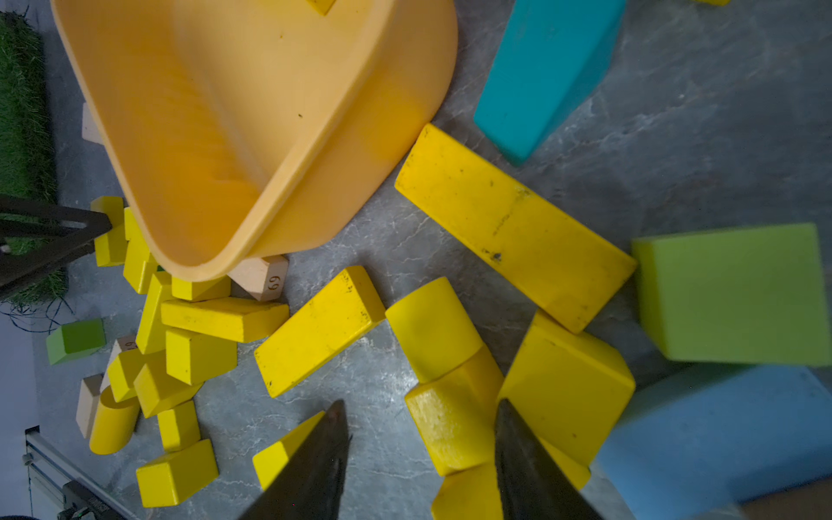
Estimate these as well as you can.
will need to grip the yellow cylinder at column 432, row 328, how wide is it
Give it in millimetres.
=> 28 millimetres
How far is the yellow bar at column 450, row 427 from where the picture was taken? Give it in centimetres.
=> 10.5 centimetres
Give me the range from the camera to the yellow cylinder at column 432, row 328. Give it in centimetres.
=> 11.1 centimetres
